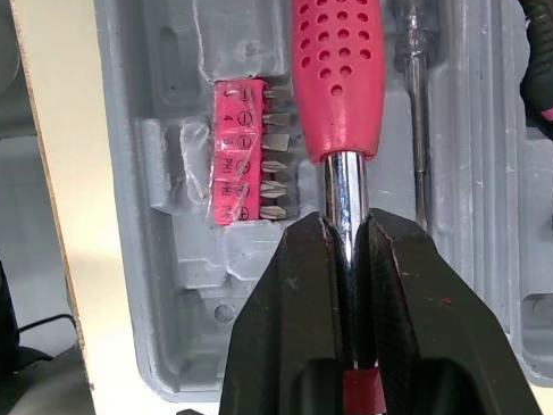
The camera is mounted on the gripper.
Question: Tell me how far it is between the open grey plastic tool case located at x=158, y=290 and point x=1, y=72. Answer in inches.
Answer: The distance is about 6.7 inches.

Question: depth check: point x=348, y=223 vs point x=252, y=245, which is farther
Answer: Point x=252, y=245 is the farther one.

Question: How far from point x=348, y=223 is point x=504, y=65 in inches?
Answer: Straight line: 3.3 inches.

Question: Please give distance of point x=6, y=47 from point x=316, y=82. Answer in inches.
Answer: My estimate is 8.7 inches.

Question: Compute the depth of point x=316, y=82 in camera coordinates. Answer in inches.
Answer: 3.8 inches.

